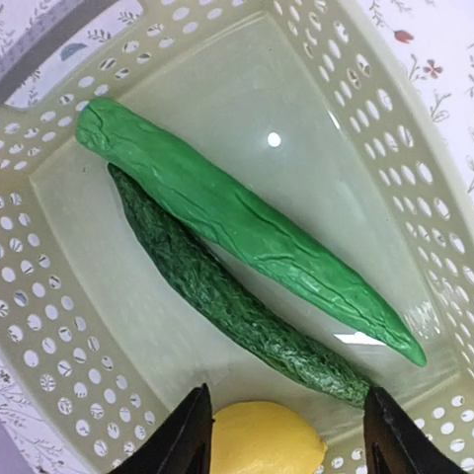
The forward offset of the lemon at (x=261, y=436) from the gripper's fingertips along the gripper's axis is 0.03 m.
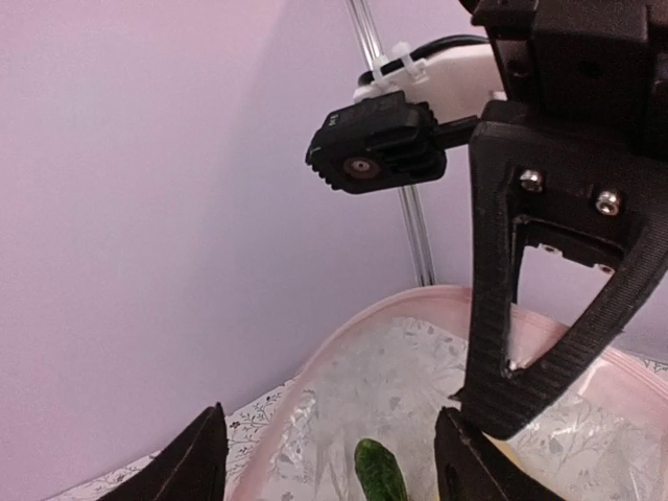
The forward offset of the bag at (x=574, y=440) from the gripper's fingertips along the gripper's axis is 0.13 m.
